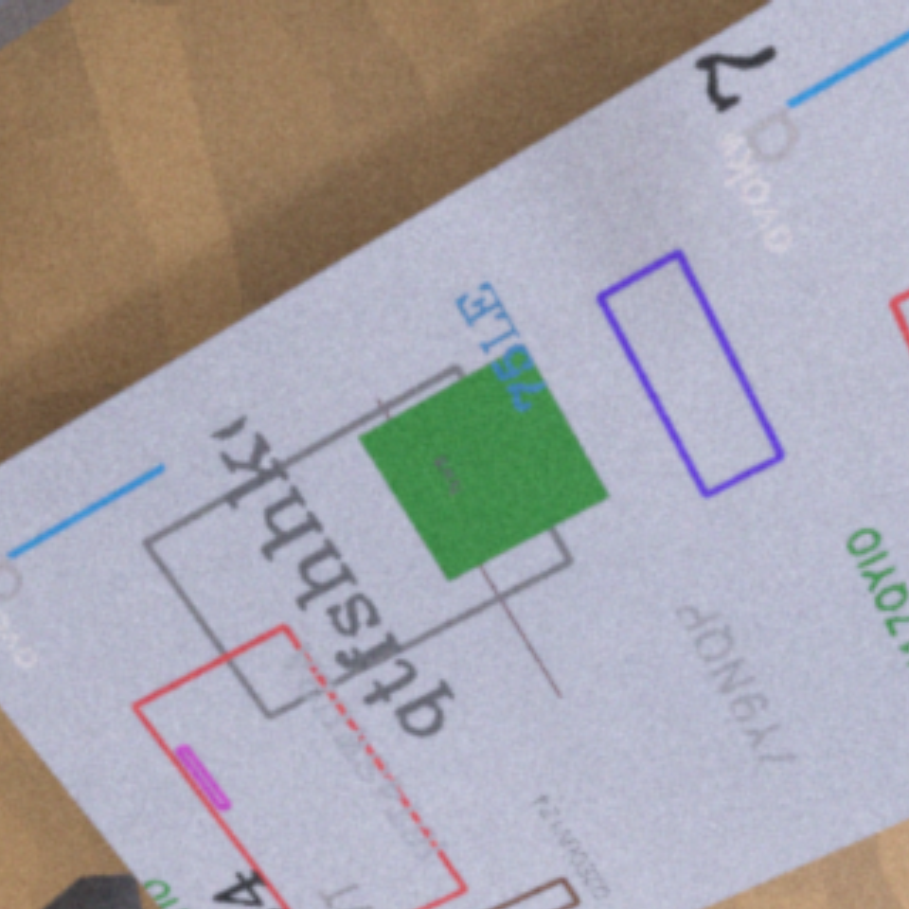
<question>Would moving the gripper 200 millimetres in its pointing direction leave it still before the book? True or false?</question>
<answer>False.</answer>
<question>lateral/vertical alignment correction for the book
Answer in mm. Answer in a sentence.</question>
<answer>In its own frame, the gripper should go toward the book by 8 millimetres to the right and 15 millimetres up.</answer>
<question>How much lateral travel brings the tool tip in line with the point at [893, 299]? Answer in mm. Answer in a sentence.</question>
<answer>The arm's lateral step to align the jaws with the point at [893, 299] is 58 millimetres to the right.</answer>
